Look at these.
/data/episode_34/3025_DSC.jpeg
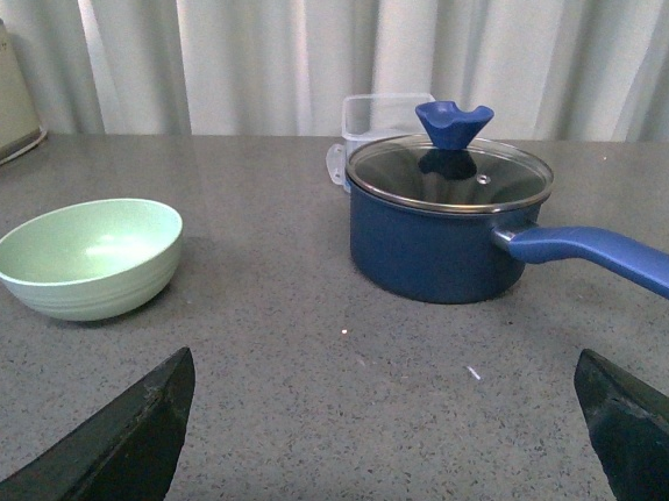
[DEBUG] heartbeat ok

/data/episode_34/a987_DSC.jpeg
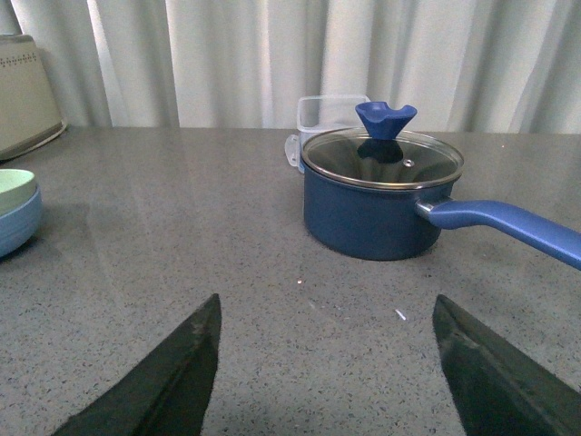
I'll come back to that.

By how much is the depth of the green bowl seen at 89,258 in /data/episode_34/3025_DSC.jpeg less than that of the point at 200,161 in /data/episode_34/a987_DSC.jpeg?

21.2 cm

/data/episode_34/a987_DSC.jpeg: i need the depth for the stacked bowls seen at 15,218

35.2 cm

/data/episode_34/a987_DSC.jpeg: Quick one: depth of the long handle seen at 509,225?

26.1 cm

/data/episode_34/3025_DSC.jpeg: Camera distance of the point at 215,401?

28.9 cm

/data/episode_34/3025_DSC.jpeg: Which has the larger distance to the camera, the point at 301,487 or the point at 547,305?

The point at 547,305

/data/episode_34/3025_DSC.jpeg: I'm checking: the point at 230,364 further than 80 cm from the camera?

No

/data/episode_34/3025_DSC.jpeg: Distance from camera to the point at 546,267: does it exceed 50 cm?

No

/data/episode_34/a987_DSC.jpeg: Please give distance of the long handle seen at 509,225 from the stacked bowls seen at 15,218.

43.9 cm

